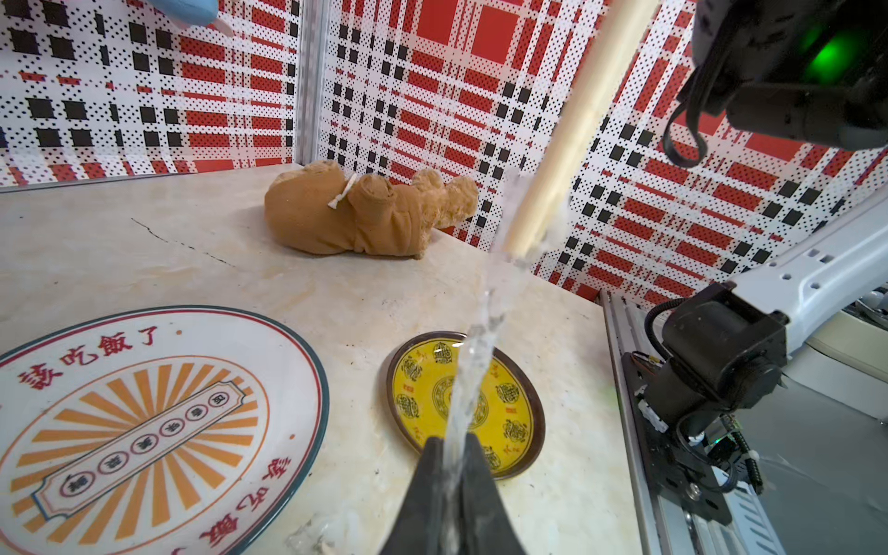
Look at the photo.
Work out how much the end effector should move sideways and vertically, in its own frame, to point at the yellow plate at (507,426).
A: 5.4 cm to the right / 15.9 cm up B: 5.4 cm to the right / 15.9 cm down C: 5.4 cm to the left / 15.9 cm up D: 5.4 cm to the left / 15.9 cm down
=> B: 5.4 cm to the right / 15.9 cm down
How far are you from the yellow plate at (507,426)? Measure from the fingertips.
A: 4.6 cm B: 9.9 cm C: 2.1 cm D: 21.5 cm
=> D: 21.5 cm
